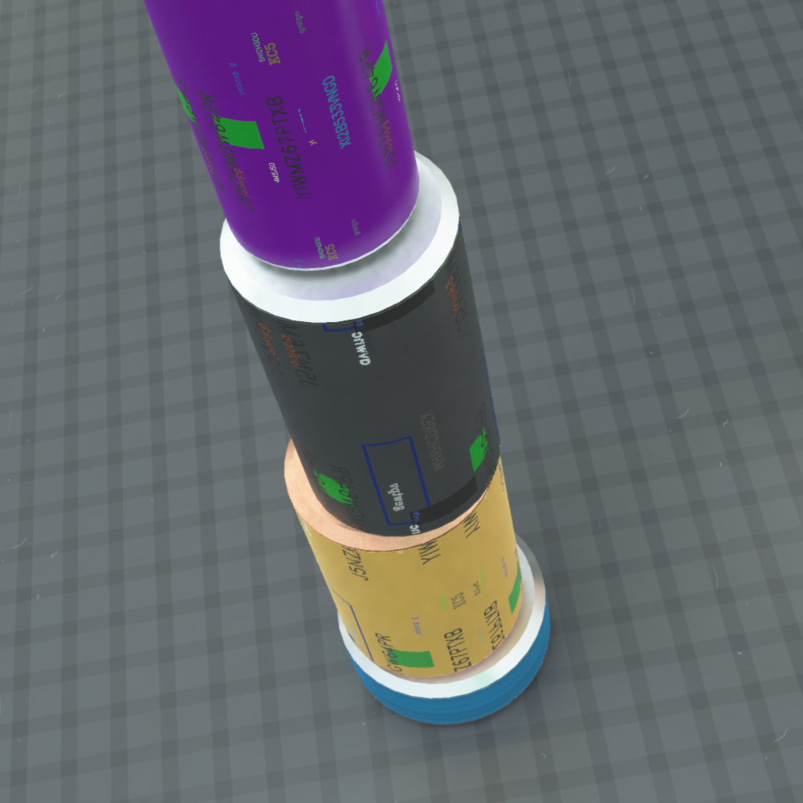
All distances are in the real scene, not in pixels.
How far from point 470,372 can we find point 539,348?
26.7cm

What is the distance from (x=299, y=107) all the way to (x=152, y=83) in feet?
1.760

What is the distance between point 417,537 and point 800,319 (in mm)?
282

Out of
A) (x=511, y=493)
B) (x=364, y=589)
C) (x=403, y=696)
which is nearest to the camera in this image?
(x=364, y=589)

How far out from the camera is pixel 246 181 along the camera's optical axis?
0.348 meters

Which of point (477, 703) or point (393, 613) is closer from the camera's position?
point (393, 613)

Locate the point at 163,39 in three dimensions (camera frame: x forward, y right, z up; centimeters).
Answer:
(32.3, -5.4, 8.1)

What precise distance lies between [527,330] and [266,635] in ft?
0.636

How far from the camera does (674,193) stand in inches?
28.54

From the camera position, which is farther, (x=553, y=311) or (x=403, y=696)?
(x=553, y=311)

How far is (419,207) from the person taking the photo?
15.11 inches

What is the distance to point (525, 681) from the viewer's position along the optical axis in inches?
22.74

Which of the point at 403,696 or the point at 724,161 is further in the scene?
the point at 724,161

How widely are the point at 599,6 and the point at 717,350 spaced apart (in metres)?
0.250

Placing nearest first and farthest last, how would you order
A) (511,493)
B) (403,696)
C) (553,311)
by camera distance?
(403,696)
(511,493)
(553,311)

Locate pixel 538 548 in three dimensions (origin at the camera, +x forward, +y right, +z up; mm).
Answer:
(622, 59, -64)

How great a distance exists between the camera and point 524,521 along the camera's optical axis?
0.631m

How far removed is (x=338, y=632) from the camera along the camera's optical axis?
614mm

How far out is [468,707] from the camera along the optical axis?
56.6 centimetres

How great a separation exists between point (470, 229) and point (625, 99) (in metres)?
0.118

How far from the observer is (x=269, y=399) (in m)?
0.691

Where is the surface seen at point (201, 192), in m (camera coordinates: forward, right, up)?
(0.778, -0.109, 0.114)

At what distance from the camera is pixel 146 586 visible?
0.642 metres
